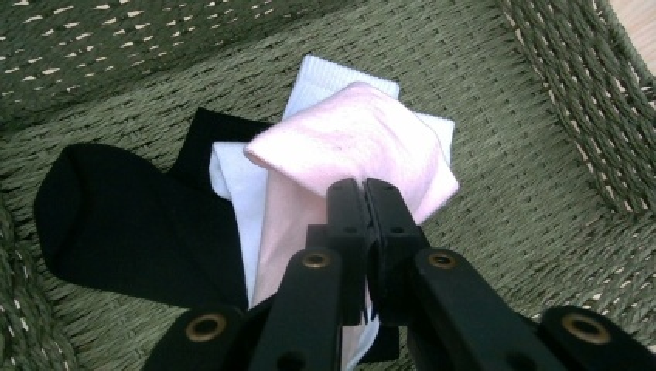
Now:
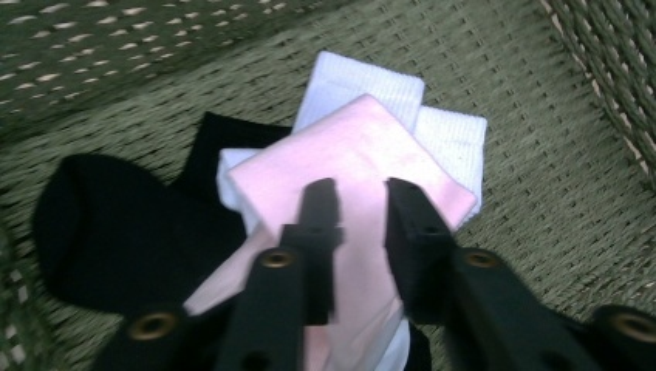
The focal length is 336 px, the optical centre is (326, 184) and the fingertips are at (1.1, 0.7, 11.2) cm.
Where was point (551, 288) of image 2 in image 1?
[507, 273]
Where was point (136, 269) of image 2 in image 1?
[133, 251]
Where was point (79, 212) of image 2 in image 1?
[79, 197]
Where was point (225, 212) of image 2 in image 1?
[216, 199]
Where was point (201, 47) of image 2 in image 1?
[195, 47]
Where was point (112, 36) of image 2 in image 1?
[114, 35]
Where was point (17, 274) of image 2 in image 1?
[20, 253]
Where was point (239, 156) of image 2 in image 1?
[228, 150]
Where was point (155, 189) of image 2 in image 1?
[152, 177]
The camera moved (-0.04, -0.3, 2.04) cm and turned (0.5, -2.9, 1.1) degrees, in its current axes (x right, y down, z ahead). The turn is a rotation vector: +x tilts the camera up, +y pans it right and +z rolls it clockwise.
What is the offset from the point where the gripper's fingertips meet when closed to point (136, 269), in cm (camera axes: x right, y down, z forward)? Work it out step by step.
Match in image 1: (133, 251)
Lens distortion: small
Corrected for the turn = (133, 251) rotated by (-0.5, 2.9, -1.1) degrees = (156, 256)
Parallax in x = 156 - 136 = 20 px
Pixels from centre = 156 - 326 = -170 px
Depth = (focal length * move right - pixels from centre * move ahead) / parallax = (336 * (-0.04) - (-170) * 2.04) / 20 = (-13.44 - (-346.8)) / 20 = 333.36 / 20 = 16.7 cm
Right of the camera = (x - centre x) * depth / focal length = (136 - 326) * 16.7 / 336 = -9.4 cm
Down from the camera = (y - centre y) * depth / focal length = (269 - 184) * 16.7 / 336 = 4.2 cm
From the fingertips = (right, down, depth) - fingertips = (-9.4, 4.2, 16.7) - (1.1, 0.7, 11.2) = (-10.5, 3.5, 5.5) cm
Between the fingers? no
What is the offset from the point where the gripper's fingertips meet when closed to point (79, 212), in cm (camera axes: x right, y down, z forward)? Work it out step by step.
Match in image 1: (79, 197)
Lens distortion: small
Corrected for the turn = (79, 197) rotated by (-0.5, 2.9, -1.1) degrees = (104, 204)
Parallax in x = 104 - 79 = 25 px
Pixels from centre = 104 - 326 = -222 px
Depth = (focal length * move right - pixels from centre * move ahead) / parallax = (336 * (-0.04) - (-222) * 2.04) / 25 = (-13.44 - (-452.88)) / 25 = 439.44 / 25 = 17.6 cm
Right of the camera ~ -13.1 cm
Down from the camera ~ 1.5 cm
From the fingertips = (right, down, depth) - fingertips = (-13.1, 1.5, 17.6) - (1.1, 0.7, 11.2) = (-14.2, 0.8, 6.4) cm
Between the fingers? no
